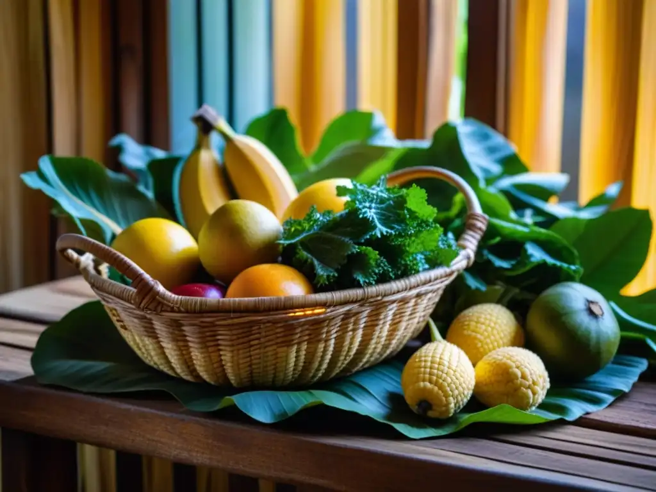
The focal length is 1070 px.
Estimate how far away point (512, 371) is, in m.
0.88
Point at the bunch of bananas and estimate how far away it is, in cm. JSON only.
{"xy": [230, 173], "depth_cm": 112.2}
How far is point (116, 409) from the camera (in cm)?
90.4
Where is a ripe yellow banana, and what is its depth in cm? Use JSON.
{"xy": [201, 181], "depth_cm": 110.7}
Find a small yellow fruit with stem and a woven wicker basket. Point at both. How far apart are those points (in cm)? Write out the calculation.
Small yellow fruit with stem: at (437, 378), depth ≈ 86.2 cm
Woven wicker basket: at (273, 321), depth ≈ 84.7 cm
Offset in the image plane ≈ 14.1 cm
Depth offset = 86.2 - 84.7 = 1.5 cm
Straight-line distance = √(offset in the image plane² + depth offset²) = √(14.1² + 1.5²) = 14.2 cm
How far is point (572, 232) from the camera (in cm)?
109.2
